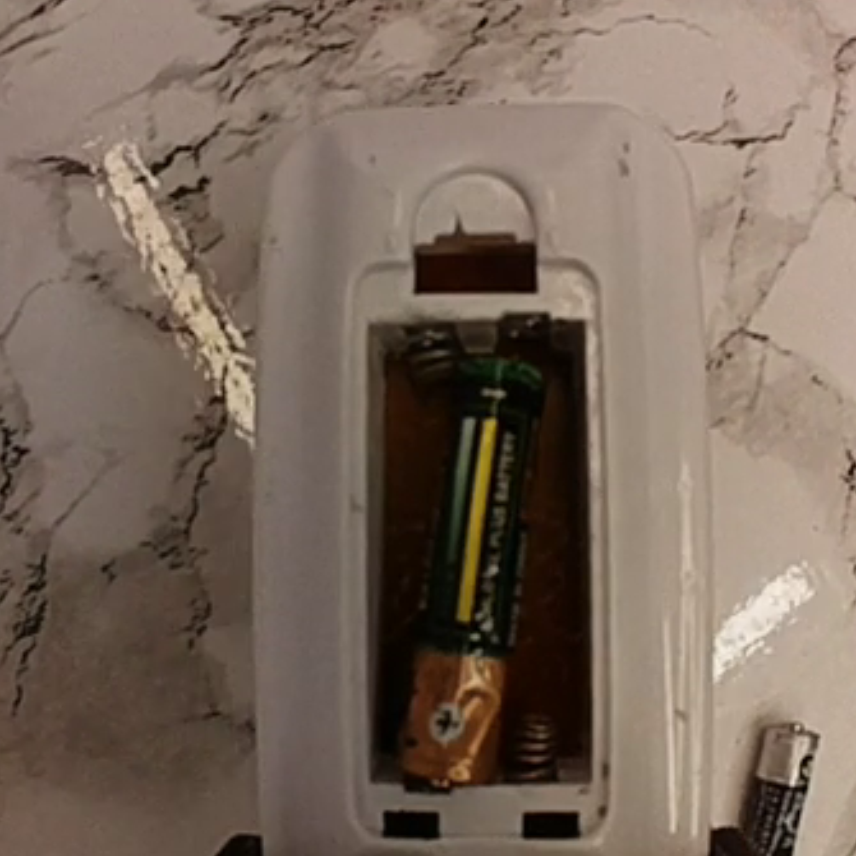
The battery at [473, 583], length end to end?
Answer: About 43 millimeters.
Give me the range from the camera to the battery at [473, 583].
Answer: About 81 millimeters.
